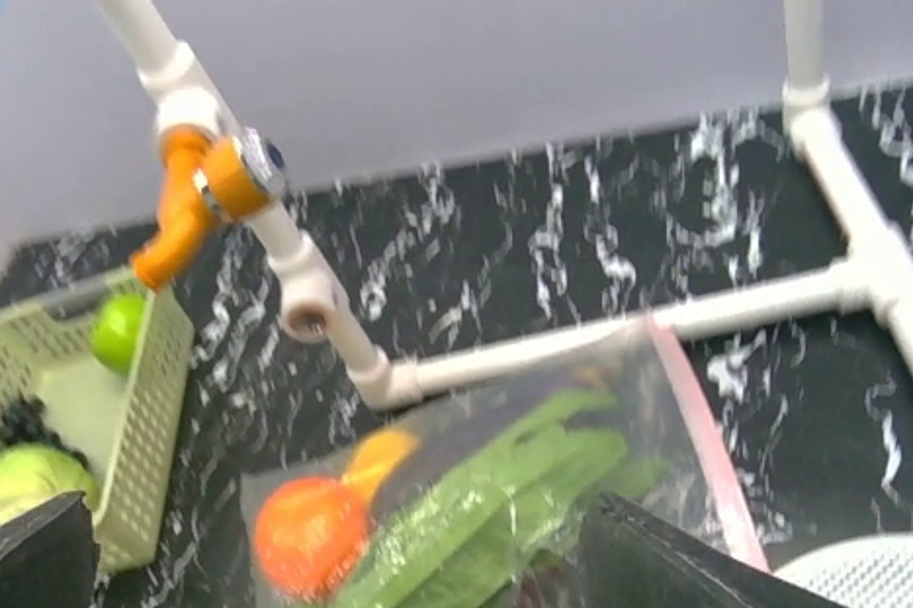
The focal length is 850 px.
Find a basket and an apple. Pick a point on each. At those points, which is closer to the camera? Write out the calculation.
Basket: at (83, 391), depth ≈ 86.6 cm
Apple: at (116, 327), depth ≈ 78.1 cm
Compare the depths: 78.1 < 86.6
Answer: apple
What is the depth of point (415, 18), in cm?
75.1
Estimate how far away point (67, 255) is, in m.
1.07
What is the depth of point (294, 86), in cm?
83.8
